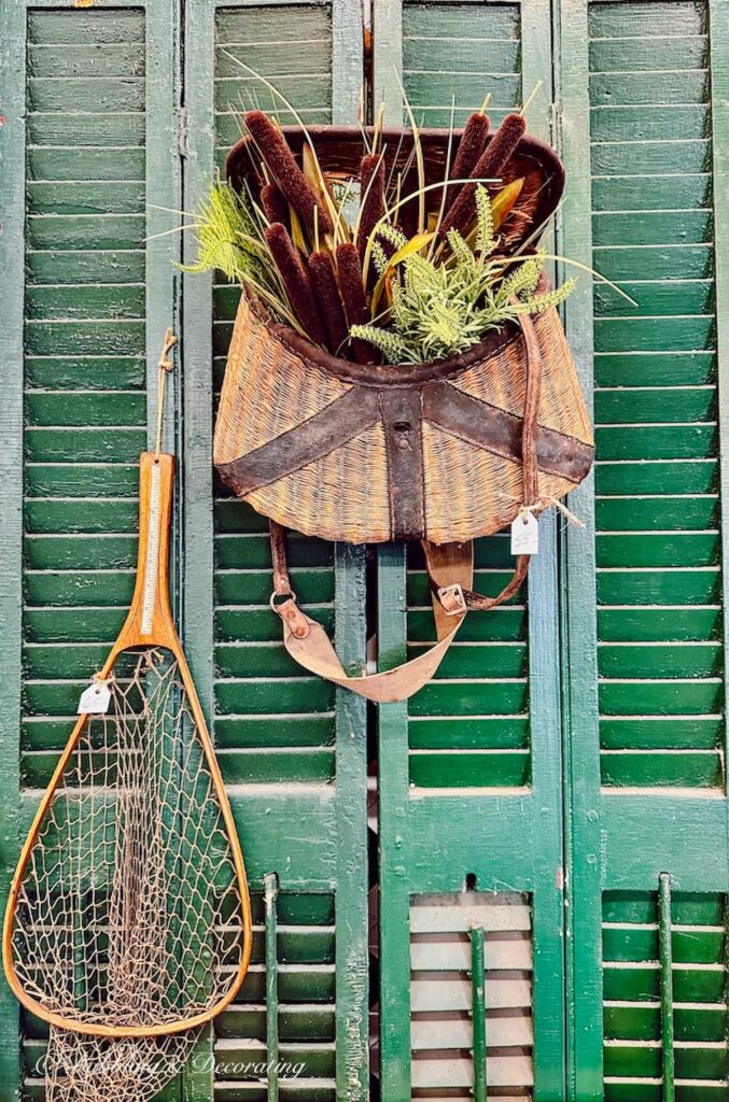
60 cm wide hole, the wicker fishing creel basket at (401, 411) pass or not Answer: Yes.
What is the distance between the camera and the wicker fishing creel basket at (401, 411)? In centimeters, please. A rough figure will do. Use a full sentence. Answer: From the viewpoint of this photo, the wicker fishing creel basket at (401, 411) is 83 cm away.
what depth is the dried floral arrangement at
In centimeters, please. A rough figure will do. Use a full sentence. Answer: Looking through the camera, the dried floral arrangement is about 80 cm away.
